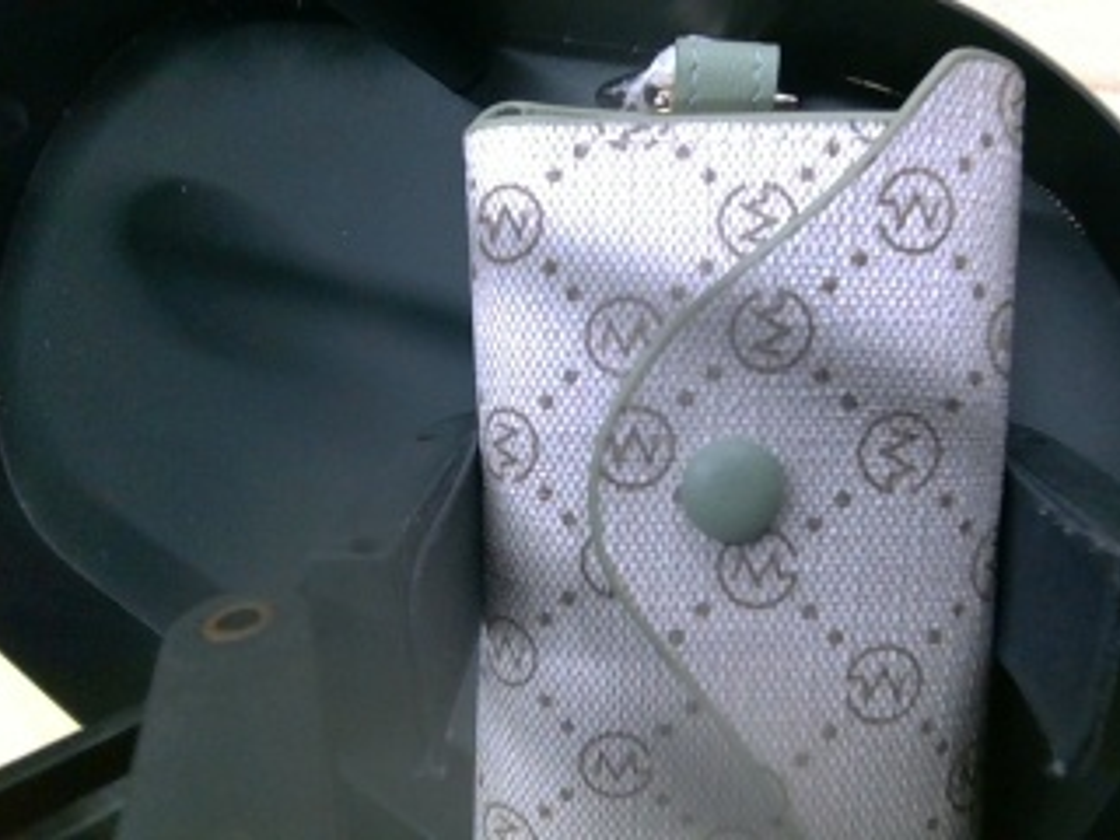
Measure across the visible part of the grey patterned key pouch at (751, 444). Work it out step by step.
Actual size ≈ 5.3 cm
Endpoints: (481, 444), (1002, 444)
Size in the image = 1002 - 481 = 521 px
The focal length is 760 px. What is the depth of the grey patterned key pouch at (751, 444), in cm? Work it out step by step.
Distance = focal length × actual size / size in the image = 760 × 5.3 / 521 = 7.7 cm
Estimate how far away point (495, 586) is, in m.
0.083
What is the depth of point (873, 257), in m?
0.070
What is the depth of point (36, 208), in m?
0.211
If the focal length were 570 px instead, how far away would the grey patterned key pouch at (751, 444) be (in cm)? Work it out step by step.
Distance = focal length × actual size / size in the image = 570 × 5.3 / 521 = 5.8 cm
